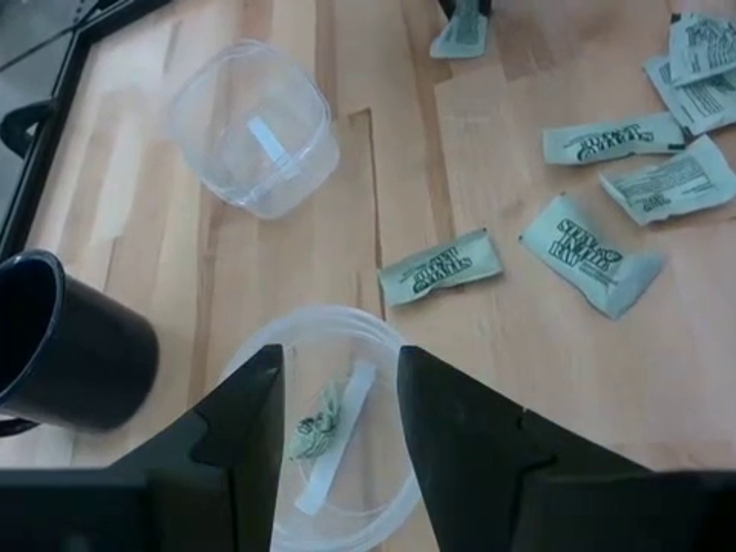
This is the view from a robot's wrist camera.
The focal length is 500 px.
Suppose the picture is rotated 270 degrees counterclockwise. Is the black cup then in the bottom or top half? top
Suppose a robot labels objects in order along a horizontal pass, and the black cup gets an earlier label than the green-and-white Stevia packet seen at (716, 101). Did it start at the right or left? left
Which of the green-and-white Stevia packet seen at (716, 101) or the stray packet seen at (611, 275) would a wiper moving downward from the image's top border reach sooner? the green-and-white Stevia packet
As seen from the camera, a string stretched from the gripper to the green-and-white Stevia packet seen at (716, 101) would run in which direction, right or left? right
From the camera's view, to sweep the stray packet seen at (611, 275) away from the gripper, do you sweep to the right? yes
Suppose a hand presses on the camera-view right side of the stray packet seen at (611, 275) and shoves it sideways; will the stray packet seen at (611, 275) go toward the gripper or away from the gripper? toward the gripper
